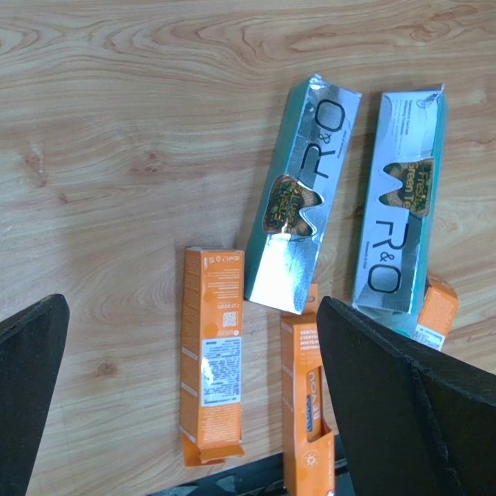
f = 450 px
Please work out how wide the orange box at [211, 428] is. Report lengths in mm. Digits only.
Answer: 48
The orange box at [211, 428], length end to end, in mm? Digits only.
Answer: 168
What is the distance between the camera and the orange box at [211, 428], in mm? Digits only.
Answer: 355
